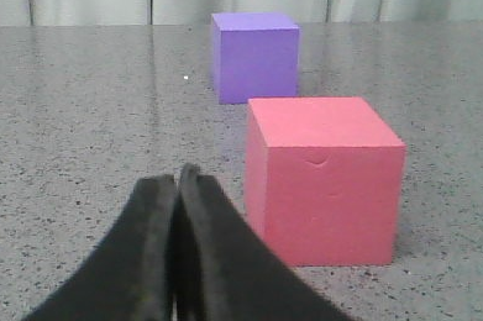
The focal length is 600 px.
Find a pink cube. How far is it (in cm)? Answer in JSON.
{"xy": [324, 158], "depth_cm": 26.0}
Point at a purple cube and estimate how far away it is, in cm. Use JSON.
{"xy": [255, 45], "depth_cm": 45.7}
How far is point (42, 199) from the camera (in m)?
0.337
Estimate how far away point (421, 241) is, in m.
0.296
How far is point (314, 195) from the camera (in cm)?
26.6
